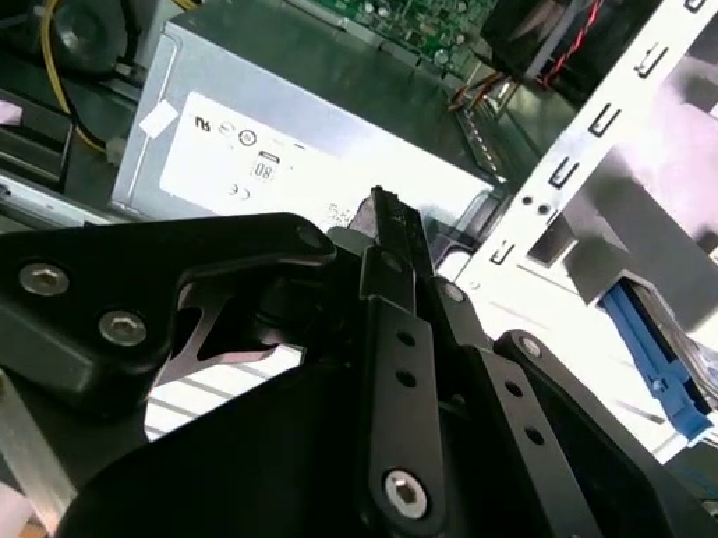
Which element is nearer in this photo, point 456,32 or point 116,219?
point 116,219

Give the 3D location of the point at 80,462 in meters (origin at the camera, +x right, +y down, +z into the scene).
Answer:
(-0.034, 0.023, 0.066)

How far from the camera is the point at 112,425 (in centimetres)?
7.2

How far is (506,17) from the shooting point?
24.6cm

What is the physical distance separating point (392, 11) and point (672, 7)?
17.6 cm

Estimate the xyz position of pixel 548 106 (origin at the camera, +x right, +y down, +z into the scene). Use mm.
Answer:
(85, -73, 247)

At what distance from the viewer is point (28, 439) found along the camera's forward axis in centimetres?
6.9

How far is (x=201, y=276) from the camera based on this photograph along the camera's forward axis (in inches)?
3.58

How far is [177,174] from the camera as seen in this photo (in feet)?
0.701

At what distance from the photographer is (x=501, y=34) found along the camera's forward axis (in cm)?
24.5

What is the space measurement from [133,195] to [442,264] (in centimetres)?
12.7

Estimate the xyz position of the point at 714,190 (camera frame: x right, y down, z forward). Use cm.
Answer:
(24.1, -5.4, 37.6)

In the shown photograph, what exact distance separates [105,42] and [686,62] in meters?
0.352

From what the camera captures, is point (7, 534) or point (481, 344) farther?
point (7, 534)

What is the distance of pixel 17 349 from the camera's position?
2.75 inches

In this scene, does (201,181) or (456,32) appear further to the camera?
(456,32)

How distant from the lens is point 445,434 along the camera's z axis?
0.285 ft

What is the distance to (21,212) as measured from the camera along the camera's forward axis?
0.214 metres

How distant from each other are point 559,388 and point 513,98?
21.8cm

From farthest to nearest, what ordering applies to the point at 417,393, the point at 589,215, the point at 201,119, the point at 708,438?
the point at 589,215, the point at 708,438, the point at 201,119, the point at 417,393

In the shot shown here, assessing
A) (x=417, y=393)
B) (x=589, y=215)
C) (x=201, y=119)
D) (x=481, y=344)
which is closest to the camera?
(x=417, y=393)

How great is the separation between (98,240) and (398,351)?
5.1 cm

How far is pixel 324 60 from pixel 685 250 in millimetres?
218
